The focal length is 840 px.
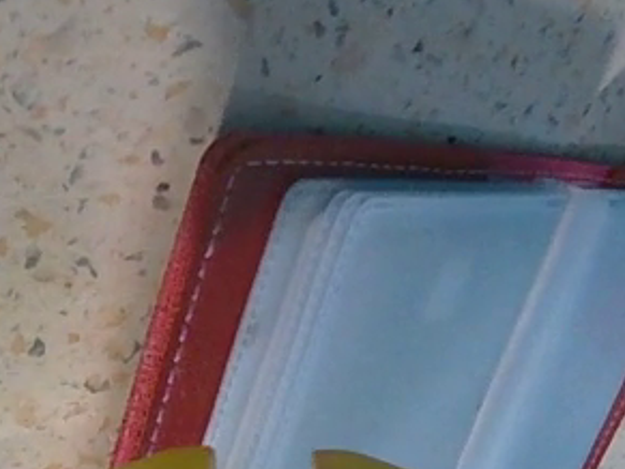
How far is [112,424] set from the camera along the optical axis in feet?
0.364

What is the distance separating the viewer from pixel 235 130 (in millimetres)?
102

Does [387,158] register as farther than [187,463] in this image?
Yes

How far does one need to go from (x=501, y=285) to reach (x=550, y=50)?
40 mm

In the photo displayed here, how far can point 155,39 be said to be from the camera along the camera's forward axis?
0.088m

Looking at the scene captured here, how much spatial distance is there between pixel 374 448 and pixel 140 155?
0.070 metres

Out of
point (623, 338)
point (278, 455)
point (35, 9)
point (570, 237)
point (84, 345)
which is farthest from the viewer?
point (623, 338)

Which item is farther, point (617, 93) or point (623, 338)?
point (623, 338)

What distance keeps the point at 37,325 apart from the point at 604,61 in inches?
4.38

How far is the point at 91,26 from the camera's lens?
0.082m

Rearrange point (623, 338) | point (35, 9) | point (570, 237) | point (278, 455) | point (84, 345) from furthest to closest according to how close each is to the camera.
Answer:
1. point (623, 338)
2. point (570, 237)
3. point (278, 455)
4. point (84, 345)
5. point (35, 9)

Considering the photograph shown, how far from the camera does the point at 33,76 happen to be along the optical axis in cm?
8.1

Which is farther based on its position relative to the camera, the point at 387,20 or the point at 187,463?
the point at 387,20

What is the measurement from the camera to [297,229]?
0.344 feet

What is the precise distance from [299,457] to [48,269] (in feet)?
0.172

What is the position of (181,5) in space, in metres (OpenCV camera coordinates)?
(-0.014, -0.025, 0.088)

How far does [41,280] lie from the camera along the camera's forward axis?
0.093m

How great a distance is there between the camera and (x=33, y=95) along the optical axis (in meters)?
0.081

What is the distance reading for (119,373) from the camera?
0.351 ft

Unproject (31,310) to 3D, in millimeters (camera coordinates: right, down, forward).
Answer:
(-32, 9, 93)

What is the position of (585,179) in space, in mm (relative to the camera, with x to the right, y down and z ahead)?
(50, -10, 159)

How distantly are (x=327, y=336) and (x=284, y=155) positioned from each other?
30 millimetres
